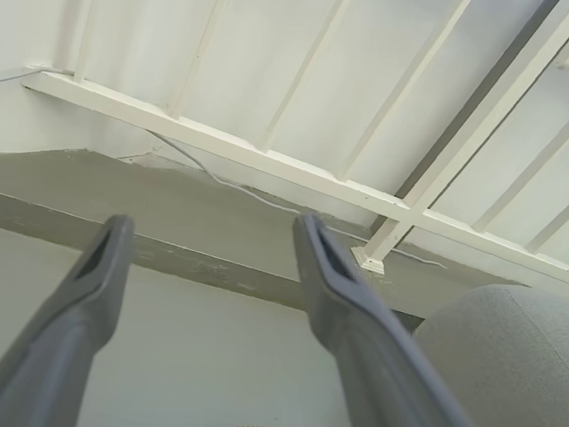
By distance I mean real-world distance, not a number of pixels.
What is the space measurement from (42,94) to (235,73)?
44.7cm

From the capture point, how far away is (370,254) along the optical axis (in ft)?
3.441

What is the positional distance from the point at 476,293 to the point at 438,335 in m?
0.093

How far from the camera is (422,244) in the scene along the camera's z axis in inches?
51.13

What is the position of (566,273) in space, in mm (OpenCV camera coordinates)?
(716, 154, 1183)

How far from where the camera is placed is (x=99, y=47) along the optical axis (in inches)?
28.03

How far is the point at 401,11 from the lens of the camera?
0.948 m

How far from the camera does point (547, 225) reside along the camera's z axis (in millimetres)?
1123

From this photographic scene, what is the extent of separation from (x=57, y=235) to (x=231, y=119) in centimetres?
52.4

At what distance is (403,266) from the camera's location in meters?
1.150

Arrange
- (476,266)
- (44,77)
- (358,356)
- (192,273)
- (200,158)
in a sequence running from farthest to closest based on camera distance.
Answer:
(476,266), (200,158), (192,273), (44,77), (358,356)

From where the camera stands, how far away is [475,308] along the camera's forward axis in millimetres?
712

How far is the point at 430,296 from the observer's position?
1088 millimetres

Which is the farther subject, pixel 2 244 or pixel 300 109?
pixel 300 109

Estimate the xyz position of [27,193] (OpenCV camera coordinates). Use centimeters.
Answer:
(-45.4, -3.5, 64.4)

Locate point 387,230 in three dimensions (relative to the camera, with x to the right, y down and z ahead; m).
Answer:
(0.235, 0.038, 1.019)

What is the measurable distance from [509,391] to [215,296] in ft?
1.581

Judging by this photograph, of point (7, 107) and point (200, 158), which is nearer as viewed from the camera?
point (7, 107)

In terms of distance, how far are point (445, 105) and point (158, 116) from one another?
26.90 inches

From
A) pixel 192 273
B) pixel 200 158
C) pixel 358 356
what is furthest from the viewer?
pixel 200 158

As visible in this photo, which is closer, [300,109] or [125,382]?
[125,382]

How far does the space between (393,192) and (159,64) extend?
2.276ft

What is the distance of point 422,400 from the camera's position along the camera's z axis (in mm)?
71
